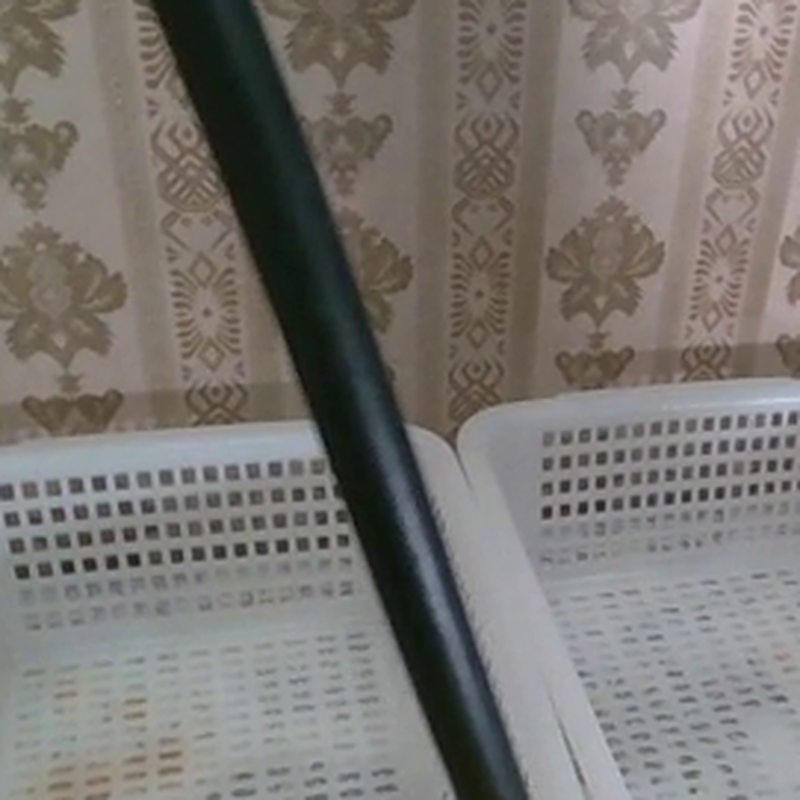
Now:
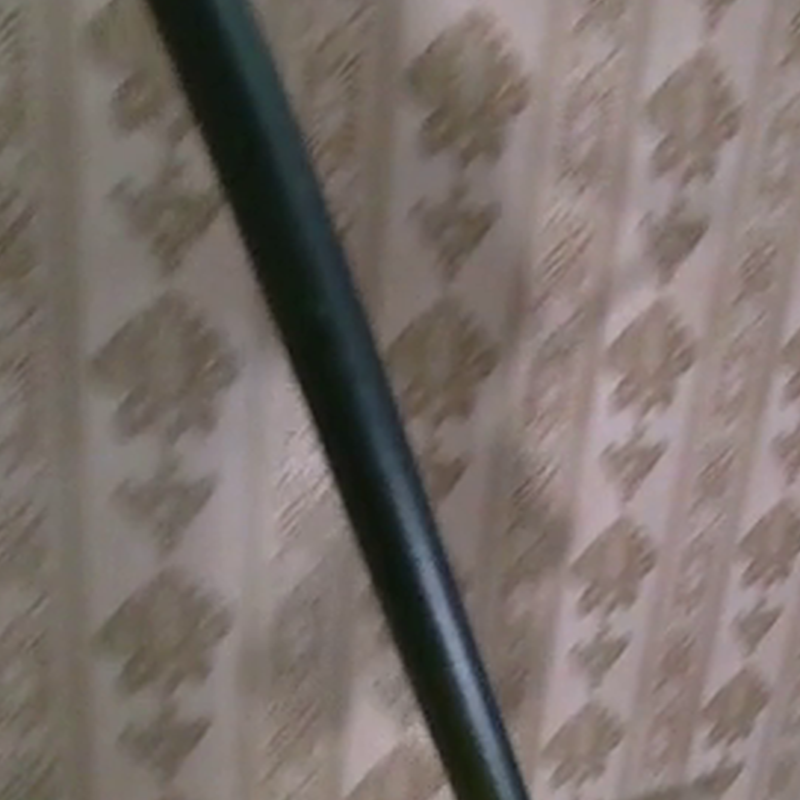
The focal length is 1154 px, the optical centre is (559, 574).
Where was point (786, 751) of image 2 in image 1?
out of view
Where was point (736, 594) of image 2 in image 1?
out of view
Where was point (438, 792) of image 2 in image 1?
out of view
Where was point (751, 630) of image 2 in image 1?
out of view
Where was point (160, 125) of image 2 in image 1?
out of view
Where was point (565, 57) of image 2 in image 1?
out of view
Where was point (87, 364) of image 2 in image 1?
out of view
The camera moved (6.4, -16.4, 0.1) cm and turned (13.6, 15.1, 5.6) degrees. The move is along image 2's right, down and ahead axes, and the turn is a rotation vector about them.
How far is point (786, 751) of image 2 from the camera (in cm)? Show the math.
Same point in image 1: out of view, so can't triangulate
Depth ≈ 93.0 cm
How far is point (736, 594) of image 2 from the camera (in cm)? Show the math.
Same point in image 1: out of view, so can't triangulate
Depth ≈ 81.2 cm
